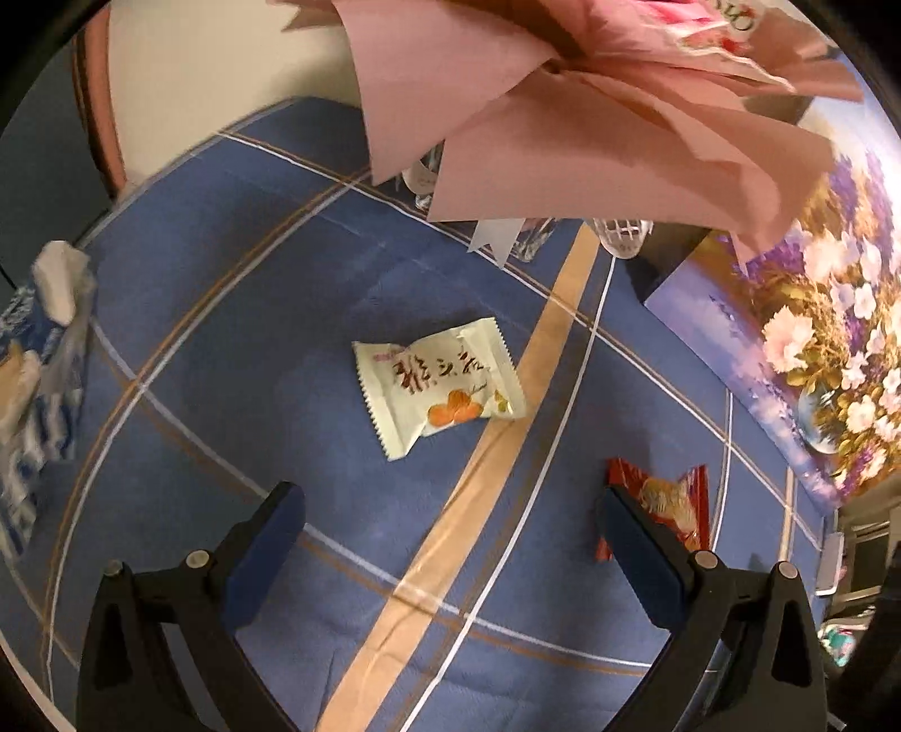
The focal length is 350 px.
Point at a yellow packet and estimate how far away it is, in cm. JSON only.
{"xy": [451, 377], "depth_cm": 18.8}
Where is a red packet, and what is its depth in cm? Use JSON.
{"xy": [677, 504], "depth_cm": 16.1}
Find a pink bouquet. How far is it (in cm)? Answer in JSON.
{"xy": [561, 107], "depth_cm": 11.2}
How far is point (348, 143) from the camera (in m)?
0.275
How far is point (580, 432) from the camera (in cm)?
22.0
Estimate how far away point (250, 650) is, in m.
0.118
